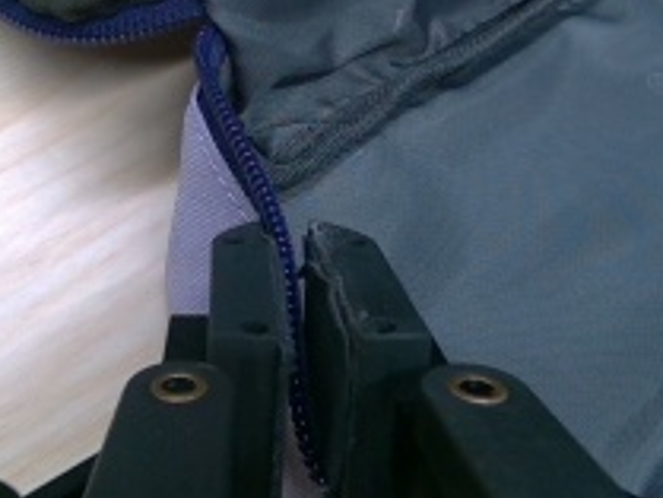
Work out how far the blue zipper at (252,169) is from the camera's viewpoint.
10.2 cm
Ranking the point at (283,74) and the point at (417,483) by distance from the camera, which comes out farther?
The point at (283,74)
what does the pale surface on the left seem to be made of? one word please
wood
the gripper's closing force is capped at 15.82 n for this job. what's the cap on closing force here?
the closing force is capped at 15.82 n.
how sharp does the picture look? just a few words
a bit soft and blurry
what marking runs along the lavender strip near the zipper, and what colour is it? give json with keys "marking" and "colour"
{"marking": "stitching", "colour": "white"}
